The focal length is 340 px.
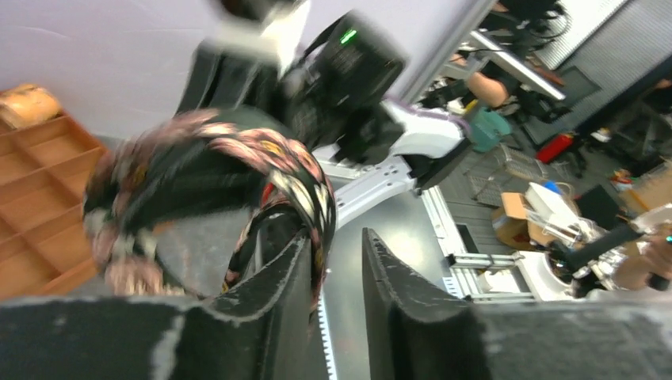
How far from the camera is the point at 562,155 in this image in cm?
318.9

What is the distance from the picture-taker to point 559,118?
3.24m

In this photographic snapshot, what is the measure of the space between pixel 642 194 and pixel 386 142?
3164mm

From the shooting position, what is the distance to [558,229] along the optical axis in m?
2.02

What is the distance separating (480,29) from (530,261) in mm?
630

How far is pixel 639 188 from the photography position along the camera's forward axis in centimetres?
264.0

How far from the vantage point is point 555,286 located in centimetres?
90.9

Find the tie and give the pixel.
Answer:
(261, 154)

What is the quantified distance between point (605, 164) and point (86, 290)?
444.6cm

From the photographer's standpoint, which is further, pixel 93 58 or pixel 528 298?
pixel 528 298

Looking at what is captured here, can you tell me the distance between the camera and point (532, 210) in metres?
2.13

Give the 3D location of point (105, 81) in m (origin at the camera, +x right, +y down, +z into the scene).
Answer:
(-0.428, -0.199, 0.614)

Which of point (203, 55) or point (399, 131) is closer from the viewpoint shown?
point (203, 55)

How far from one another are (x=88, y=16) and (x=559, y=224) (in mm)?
2298

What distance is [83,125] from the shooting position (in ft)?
2.22

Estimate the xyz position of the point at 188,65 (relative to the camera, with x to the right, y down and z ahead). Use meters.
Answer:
(-0.281, -0.231, 0.625)

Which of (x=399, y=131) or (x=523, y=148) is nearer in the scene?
(x=399, y=131)

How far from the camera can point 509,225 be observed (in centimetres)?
211.8
